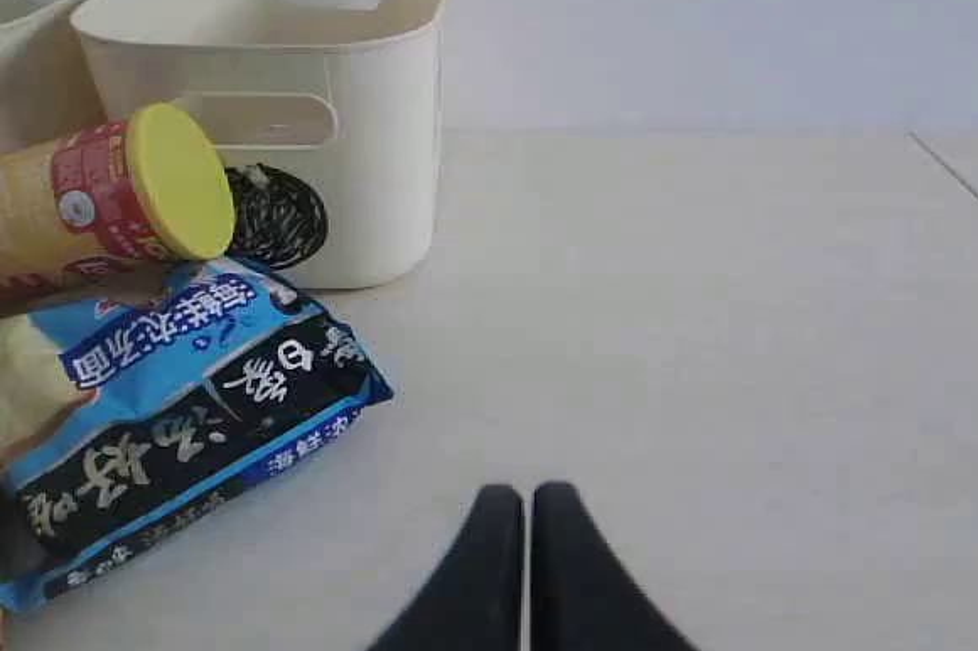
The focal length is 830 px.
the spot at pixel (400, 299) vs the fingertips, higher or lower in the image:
higher
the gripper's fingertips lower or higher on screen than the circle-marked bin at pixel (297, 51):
lower
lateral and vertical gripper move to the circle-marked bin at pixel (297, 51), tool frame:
10.4 centimetres left, 5.3 centimetres up
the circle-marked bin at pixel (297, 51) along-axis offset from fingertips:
29.7 centimetres
